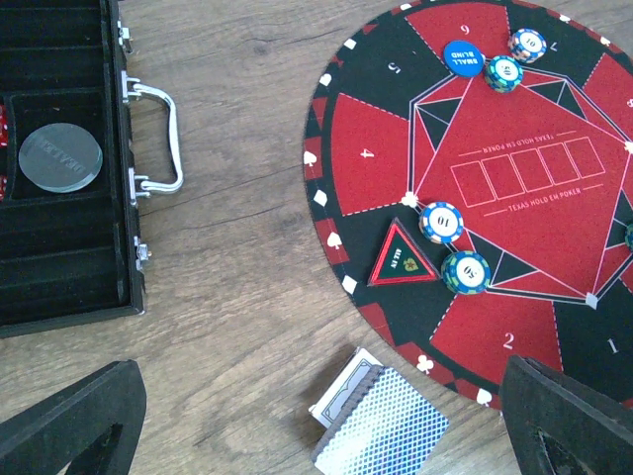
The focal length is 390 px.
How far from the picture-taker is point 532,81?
1.476 feet

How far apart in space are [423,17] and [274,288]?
0.36 meters

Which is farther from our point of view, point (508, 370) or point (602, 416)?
point (508, 370)

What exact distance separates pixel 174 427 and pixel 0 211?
8.38 inches

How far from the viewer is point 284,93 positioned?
1.283 feet

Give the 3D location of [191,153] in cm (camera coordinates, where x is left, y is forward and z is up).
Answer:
(11.9, 35.6, 8.0)

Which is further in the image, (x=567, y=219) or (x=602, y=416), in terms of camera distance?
(x=567, y=219)

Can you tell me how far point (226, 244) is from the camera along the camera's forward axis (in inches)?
13.27

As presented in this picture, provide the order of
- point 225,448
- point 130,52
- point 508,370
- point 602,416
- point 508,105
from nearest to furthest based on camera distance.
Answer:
1. point 602,416
2. point 508,370
3. point 225,448
4. point 130,52
5. point 508,105

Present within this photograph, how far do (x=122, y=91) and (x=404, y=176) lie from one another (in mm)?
265

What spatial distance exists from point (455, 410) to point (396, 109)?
0.29 meters

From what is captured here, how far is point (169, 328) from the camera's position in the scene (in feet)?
1.02

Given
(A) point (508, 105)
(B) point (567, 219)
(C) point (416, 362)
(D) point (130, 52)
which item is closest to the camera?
(C) point (416, 362)

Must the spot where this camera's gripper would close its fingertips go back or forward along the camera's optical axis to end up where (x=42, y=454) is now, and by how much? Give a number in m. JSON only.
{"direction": "back", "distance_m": 0.034}

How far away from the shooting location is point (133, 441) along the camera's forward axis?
0.09 meters

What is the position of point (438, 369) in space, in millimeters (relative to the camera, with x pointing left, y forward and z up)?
(-102, 334, -111)

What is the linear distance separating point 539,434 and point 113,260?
299mm

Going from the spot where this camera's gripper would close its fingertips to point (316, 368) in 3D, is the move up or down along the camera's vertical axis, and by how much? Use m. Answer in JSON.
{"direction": "down", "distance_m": 0.071}

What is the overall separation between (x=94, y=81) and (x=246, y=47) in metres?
0.15

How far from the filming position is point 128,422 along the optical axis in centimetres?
8.7

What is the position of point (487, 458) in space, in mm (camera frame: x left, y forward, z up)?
(-140, 322, -183)

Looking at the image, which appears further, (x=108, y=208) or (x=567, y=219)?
(x=567, y=219)

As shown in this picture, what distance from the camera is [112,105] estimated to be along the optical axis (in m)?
0.32

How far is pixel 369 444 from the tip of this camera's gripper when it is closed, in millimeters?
208

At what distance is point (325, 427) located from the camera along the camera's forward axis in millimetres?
290

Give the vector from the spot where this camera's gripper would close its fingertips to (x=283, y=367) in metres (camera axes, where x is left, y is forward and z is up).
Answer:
(0.031, 0.221, -0.069)

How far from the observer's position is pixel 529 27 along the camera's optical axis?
0.47 meters
